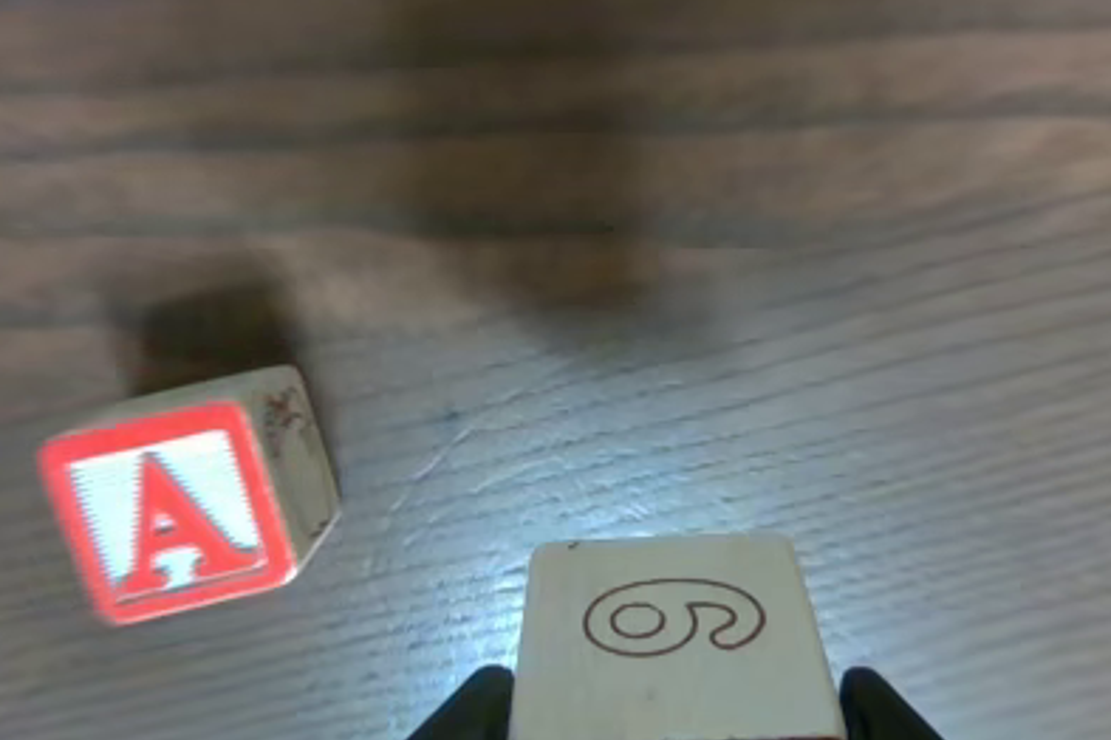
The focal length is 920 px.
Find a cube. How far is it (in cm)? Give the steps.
Location: (674, 718)
Edge pixels: (513, 720), (841, 720)
Size in the image = 841 - 513 = 328 px
True size ≈ 2.9 cm
Distance = focal length * true size / size in the image = 920 * 2.9 / 328 = 8.1 cm
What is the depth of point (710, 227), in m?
0.163
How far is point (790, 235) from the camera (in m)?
0.165
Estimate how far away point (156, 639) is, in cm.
16.6
